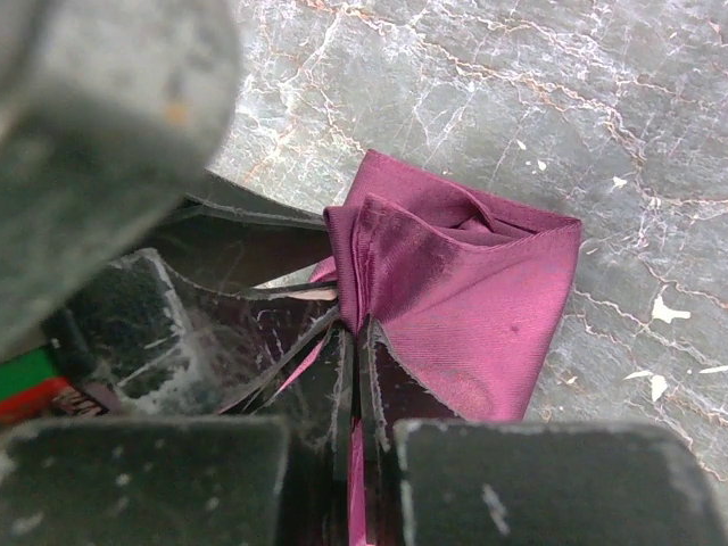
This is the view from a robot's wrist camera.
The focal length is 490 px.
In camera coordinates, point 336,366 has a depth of 4.0 in.
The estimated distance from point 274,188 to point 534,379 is 5.2 in.
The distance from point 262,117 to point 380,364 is 6.1 in.
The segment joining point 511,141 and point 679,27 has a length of 2.5 in.
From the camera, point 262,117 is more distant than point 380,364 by 4.6 in.
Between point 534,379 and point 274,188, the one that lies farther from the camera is point 274,188.
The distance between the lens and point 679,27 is 6.4 in.
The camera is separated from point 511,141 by 7.1 in.
